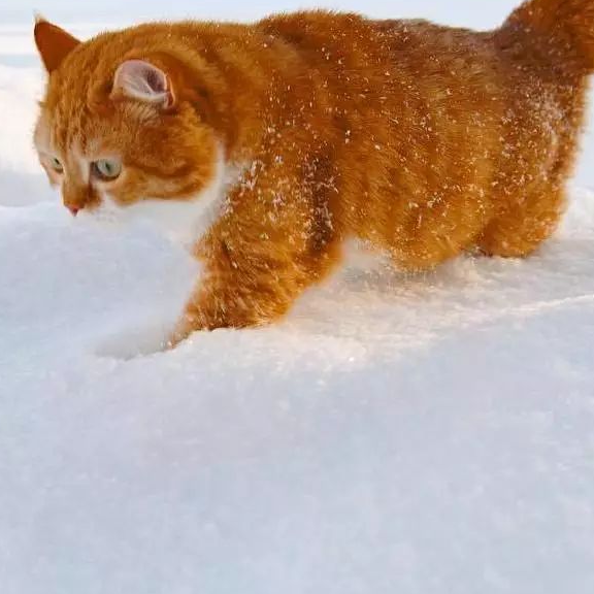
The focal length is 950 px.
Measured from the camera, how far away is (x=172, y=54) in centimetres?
130

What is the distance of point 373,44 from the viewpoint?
1.44 metres

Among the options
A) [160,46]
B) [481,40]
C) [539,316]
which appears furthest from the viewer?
[481,40]

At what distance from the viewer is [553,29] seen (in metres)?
1.61

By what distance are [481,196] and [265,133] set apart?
15.1 inches

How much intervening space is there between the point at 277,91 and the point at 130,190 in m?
0.24

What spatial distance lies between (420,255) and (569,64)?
1.47 feet

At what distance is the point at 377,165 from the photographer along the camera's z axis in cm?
133

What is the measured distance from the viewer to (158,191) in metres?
1.27

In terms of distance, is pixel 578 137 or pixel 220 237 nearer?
pixel 220 237

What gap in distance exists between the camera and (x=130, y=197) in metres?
1.29

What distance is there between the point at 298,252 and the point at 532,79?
549mm

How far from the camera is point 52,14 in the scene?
22.1 ft

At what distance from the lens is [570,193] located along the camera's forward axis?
1.74 meters

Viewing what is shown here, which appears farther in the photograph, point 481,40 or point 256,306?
point 481,40

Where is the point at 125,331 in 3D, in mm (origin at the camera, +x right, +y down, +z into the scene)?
(-226, 45, 1241)

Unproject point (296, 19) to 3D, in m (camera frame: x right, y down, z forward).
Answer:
(0.00, -0.43, 1.49)

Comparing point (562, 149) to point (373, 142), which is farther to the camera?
point (562, 149)

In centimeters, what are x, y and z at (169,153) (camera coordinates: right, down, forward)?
(-17, -19, 125)

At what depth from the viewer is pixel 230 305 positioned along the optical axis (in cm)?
123

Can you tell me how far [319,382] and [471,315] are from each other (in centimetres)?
34

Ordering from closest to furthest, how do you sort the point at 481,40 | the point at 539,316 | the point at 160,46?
the point at 539,316 → the point at 160,46 → the point at 481,40

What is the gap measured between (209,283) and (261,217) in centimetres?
11
